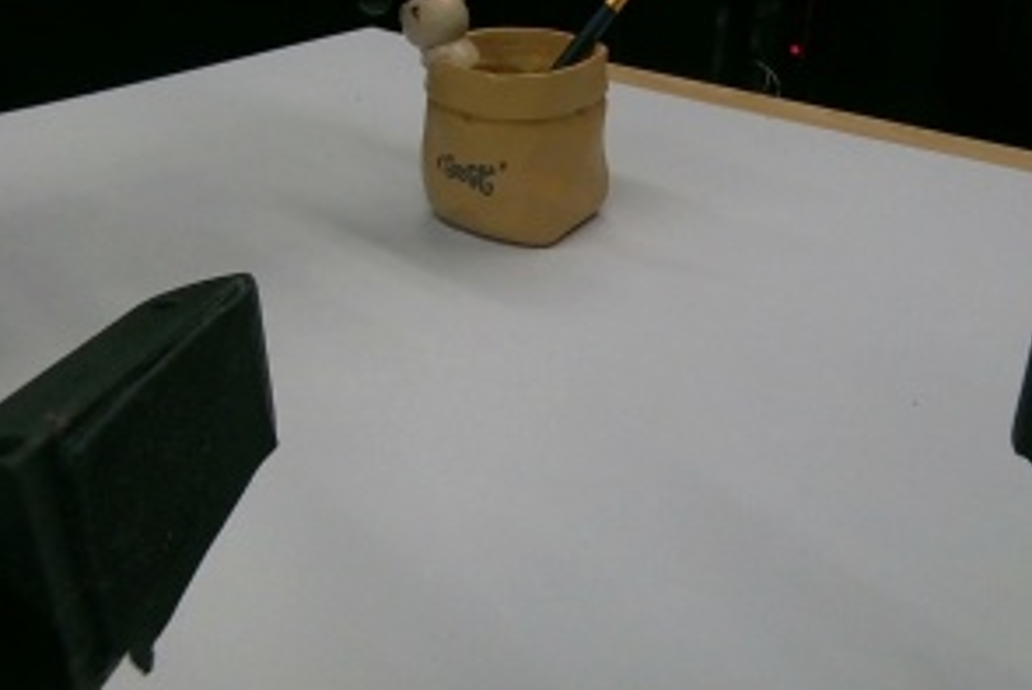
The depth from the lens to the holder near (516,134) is 30.5 cm.
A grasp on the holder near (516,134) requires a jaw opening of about 7.7 cm.
